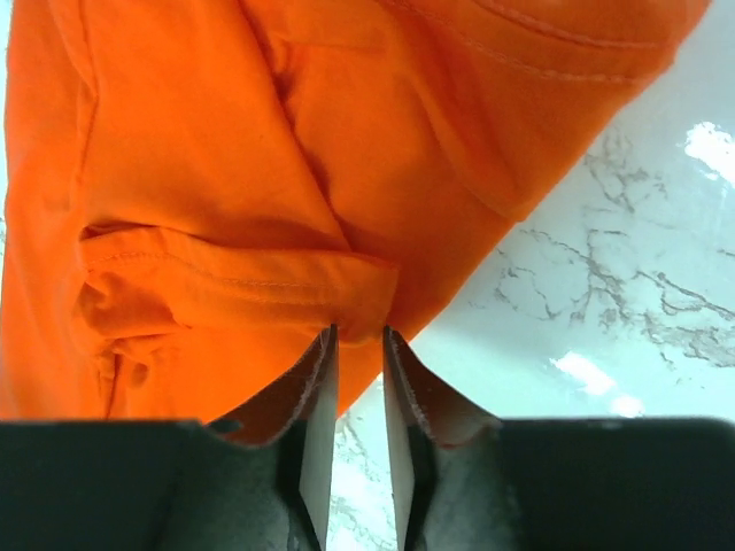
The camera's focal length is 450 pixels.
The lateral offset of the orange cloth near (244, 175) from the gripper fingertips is 4.0 cm left.
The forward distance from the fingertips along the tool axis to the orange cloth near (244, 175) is 4.6 cm.
